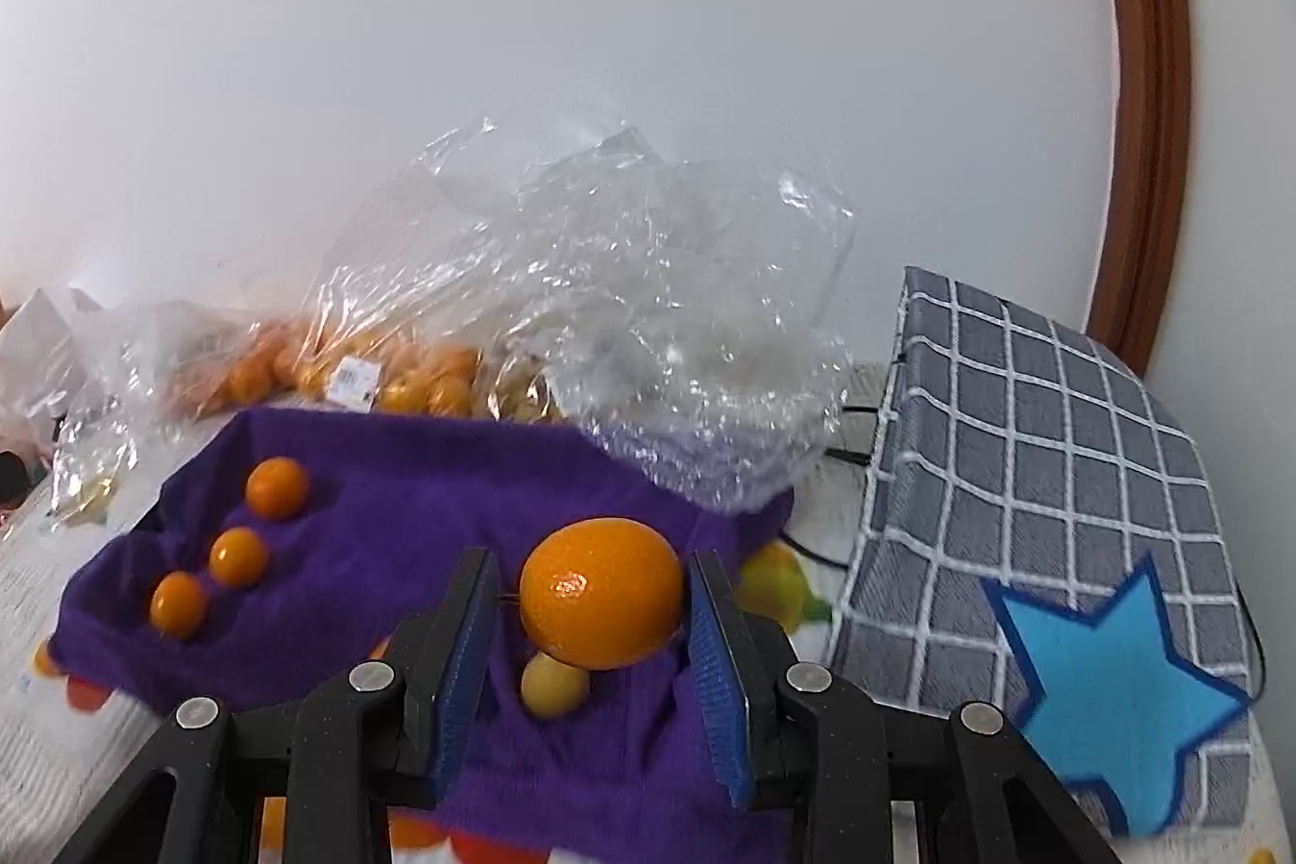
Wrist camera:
Q: How wide should I open the fingers to get around the orange near column 602, row 590 (inches)? Answer in a sentence.
A: That'd be about 1.2 inches.
Q: Identify whichever of the orange near column 602, row 590 and the purple towel lies farther from the camera. Answer in a sentence.
A: I'd go with the purple towel.
